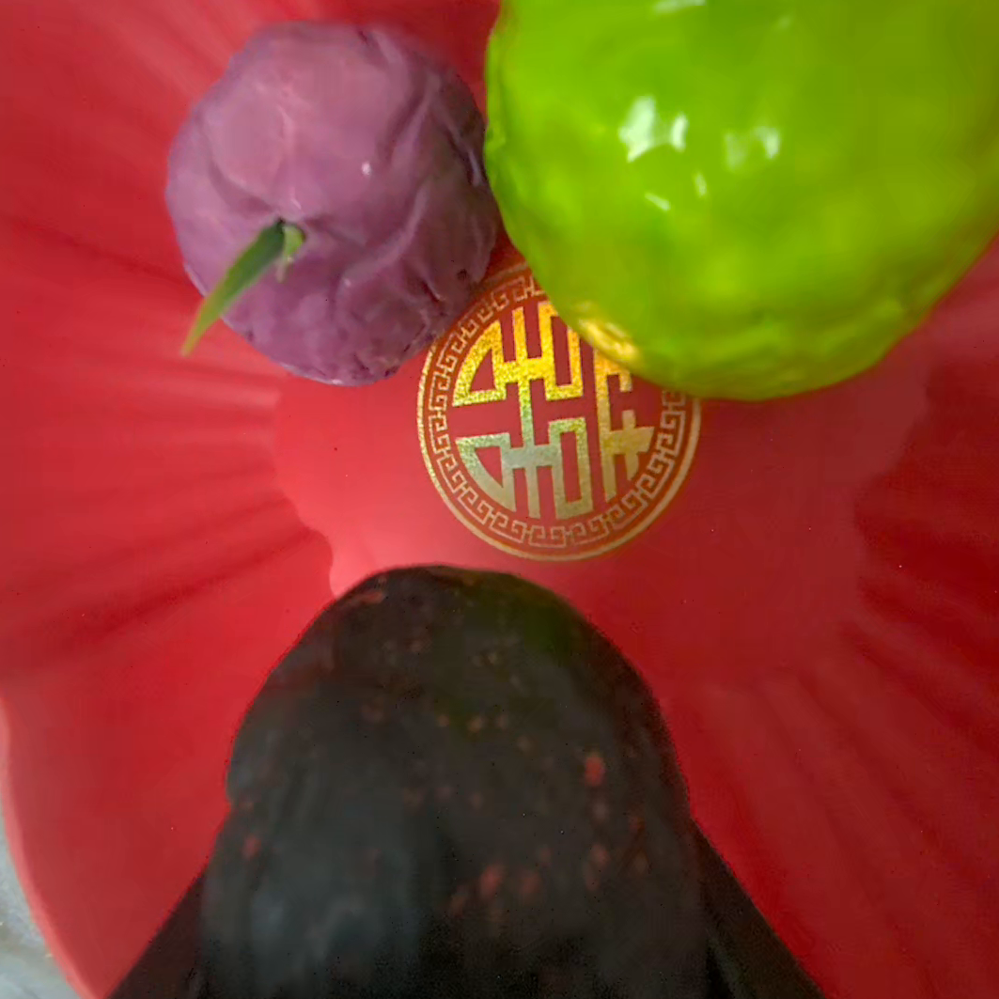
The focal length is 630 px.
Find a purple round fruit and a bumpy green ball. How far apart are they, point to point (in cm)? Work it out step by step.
Purple round fruit: pixel (334, 199), depth ≈ 9.1 cm
Bumpy green ball: pixel (763, 161), depth ≈ 6.1 cm
Gap in the image plane ≈ 4.8 cm
Depth gap = 9.1 - 6.1 = 3.0 cm
Distance = √(gap in the image plane² + depth gap²) = √(4.8² + 3.0²) = 5.7 cm
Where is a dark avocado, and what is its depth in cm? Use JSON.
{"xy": [453, 772], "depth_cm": 5.6}
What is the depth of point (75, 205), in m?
0.134
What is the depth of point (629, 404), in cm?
12.9
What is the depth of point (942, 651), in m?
0.106
